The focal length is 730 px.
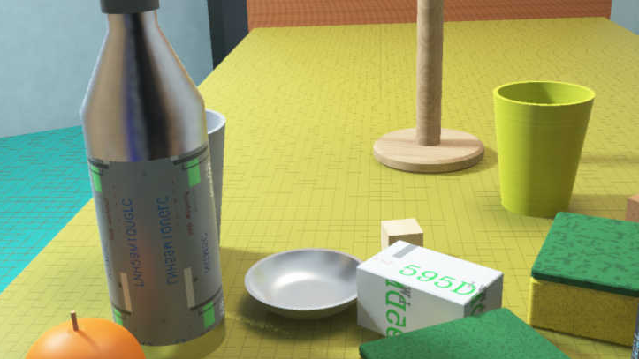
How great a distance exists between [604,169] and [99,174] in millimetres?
486

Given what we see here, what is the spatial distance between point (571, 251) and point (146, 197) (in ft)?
0.843

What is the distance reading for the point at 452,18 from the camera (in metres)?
1.489

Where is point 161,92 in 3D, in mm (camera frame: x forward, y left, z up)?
(368, 81, 45)

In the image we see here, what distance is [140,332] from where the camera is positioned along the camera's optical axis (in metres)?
0.409

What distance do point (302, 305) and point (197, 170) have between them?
0.420 ft

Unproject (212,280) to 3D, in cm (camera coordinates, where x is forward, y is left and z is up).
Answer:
(41.8, 6.2, -5.8)

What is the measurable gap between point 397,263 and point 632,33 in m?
1.030

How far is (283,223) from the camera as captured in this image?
0.597m

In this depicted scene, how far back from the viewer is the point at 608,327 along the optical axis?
42.2 cm

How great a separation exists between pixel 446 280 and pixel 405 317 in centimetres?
3.3

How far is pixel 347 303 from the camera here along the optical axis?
1.455 feet

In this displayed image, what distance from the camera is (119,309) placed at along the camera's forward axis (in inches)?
16.16

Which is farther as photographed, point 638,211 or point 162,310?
point 638,211

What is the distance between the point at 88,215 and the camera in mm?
627

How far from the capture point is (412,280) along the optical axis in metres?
0.418

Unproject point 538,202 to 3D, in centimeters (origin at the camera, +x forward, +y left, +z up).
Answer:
(58.5, -17.4, -1.8)

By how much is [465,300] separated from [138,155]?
0.190 metres

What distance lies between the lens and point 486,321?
0.388 metres
